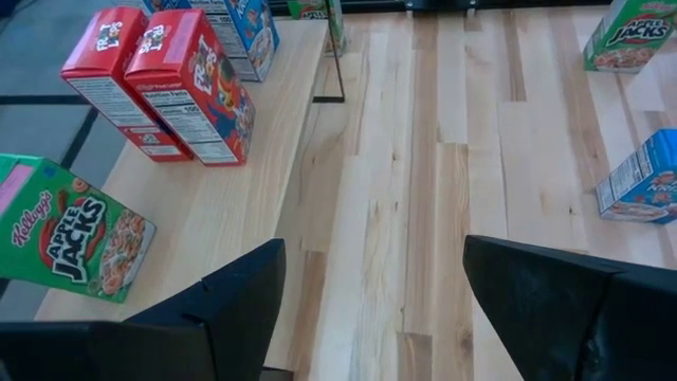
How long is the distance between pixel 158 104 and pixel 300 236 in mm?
248

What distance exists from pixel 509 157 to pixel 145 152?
0.445 metres

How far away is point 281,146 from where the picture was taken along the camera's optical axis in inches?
13.60

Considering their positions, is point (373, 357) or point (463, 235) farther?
point (463, 235)

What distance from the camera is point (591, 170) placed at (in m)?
0.443

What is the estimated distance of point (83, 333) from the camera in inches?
1.37

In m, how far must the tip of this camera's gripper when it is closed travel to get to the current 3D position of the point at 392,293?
0.317

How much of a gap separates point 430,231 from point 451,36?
1.210 ft

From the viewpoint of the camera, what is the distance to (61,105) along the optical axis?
1.830m

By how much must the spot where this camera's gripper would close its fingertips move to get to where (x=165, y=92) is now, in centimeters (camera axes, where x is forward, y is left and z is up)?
(14.1, 14.0, 9.3)

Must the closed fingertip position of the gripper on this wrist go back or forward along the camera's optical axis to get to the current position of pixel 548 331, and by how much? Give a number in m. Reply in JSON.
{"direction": "back", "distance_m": 0.040}

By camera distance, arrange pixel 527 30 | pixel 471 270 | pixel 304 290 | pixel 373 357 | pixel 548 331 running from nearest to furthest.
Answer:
pixel 548 331 < pixel 471 270 < pixel 373 357 < pixel 304 290 < pixel 527 30

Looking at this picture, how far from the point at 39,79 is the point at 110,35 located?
7.785 feet

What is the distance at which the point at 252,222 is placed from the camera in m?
0.309

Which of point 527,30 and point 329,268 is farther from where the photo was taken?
point 527,30

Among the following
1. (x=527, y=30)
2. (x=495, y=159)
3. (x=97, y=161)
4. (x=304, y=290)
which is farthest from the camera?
(x=97, y=161)

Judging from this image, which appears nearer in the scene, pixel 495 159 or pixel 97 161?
pixel 495 159

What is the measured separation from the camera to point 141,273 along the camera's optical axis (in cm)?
29.9

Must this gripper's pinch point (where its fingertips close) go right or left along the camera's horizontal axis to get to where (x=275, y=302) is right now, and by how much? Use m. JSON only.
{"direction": "left", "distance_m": 0.028}

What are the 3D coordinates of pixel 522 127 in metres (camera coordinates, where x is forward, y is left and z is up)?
(0.489, -0.259, 0.095)

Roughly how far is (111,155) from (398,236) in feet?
5.469

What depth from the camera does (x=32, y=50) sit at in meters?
2.113

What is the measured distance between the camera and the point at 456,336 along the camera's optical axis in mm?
375

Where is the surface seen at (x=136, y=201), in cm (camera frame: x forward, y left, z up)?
(33.3, 20.0, -0.8)

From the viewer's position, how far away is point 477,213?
1.439 ft

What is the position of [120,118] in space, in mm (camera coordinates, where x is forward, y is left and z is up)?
(289, 189, 65)

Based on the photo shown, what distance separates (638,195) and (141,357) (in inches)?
18.40
